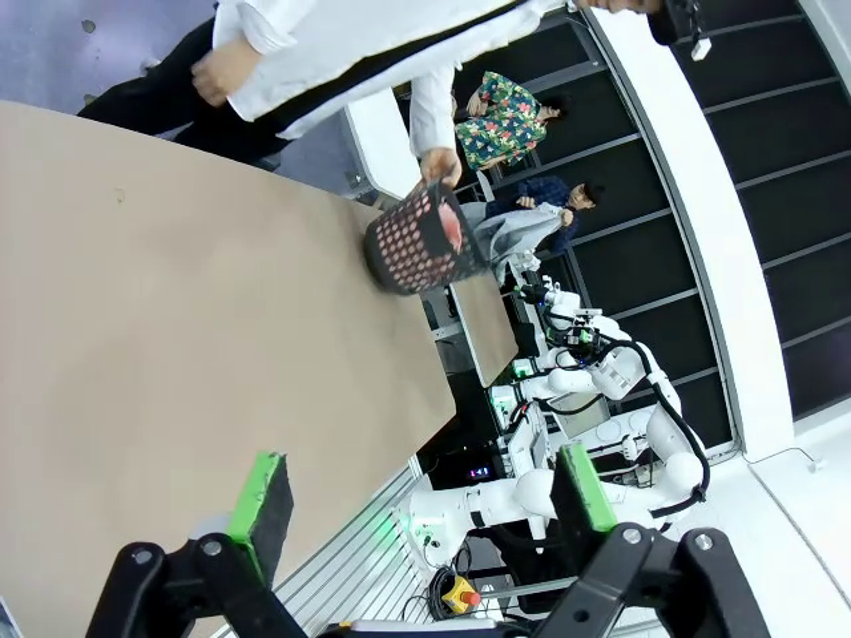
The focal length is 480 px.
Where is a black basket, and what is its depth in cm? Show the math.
Position in the image: (415, 255)
Edge pixels: (398, 203), (438, 286)
Apparent size = sqrt((438 - 398)**2 + (286 - 203)**2) = 92 px
Actual size ~ 19.7 cm
Distance = focal length * actual size / apparent size = 480 * 19.7 / 92 = 102.8 cm
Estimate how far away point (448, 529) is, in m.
1.119
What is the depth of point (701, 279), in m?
4.274
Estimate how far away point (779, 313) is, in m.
3.824
